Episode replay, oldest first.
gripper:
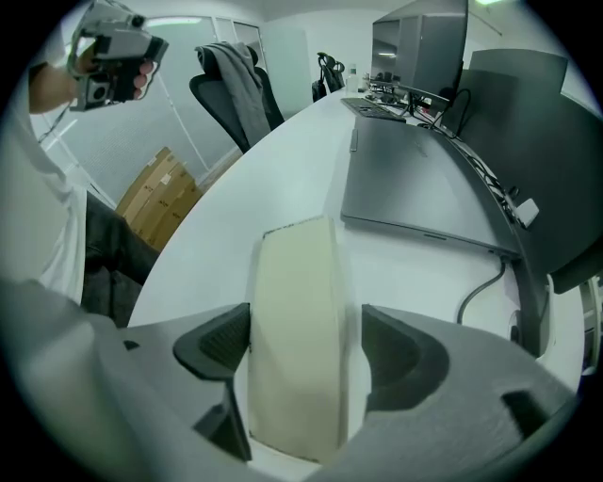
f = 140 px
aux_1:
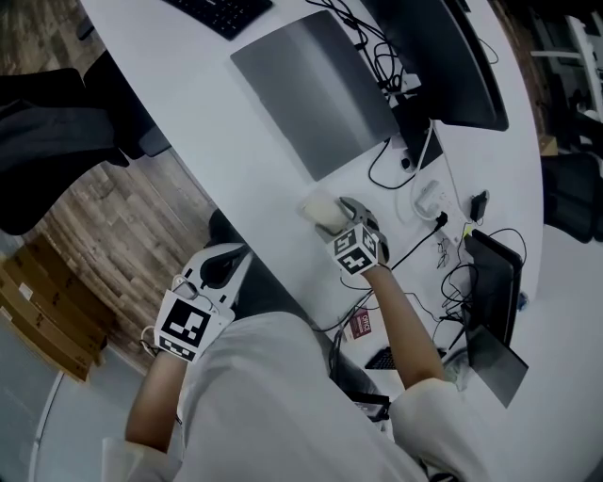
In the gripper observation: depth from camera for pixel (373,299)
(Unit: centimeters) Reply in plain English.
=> It's roughly 10.4 cm from the lens.
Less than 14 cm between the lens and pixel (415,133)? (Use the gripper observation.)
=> no
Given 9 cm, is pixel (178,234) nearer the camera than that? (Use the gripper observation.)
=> no
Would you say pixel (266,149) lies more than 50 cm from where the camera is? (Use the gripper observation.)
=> no
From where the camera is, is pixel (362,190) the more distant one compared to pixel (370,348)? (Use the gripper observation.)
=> yes
